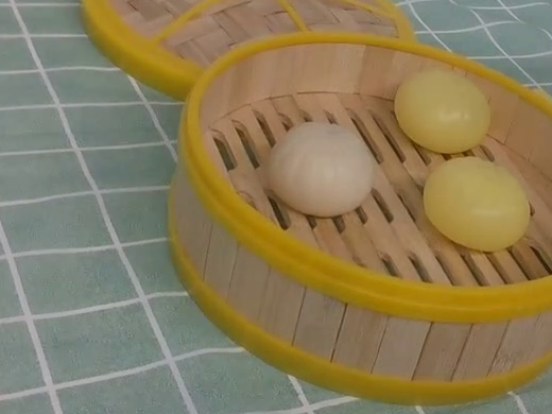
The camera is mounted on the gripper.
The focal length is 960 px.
Estimate the camera's range to the spot at pixel [420, 384].
Options: 190mm | 882mm | 409mm
Answer:
409mm
What is the depth value of the spot at pixel [375, 237]?
Options: 282mm | 464mm
Answer:
464mm
What distance is there between the spot at pixel [312, 113] and the spot at pixel [305, 147]?
Options: 276mm | 152mm | 83mm
Answer:
83mm
Give the depth of the spot at pixel [52, 397] relative to the camera.
Options: 389mm | 227mm
Answer:
389mm
What is the range offset of the spot at pixel [312, 113] behind the spot at pixel [305, 147]?
Options: 46mm | 80mm
Answer:
80mm
Give me the direct distance from the spot at pixel [375, 237] to the spot at pixel [420, 384].
Options: 84mm | 157mm
Answer:
84mm
Depth reading at the spot at pixel [83, 367]?
Options: 599mm | 404mm
Answer:
404mm
